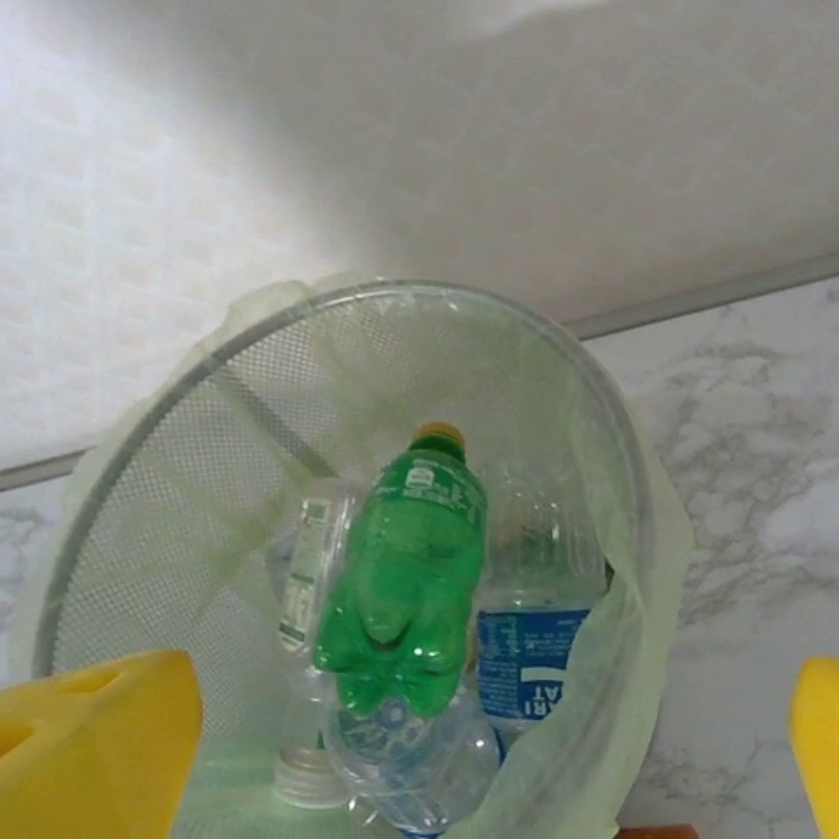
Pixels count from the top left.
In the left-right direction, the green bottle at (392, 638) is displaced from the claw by 3.6 centimeters to the left.
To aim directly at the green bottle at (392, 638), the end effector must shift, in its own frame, down.
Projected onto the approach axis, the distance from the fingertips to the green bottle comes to 11.8 centimeters.
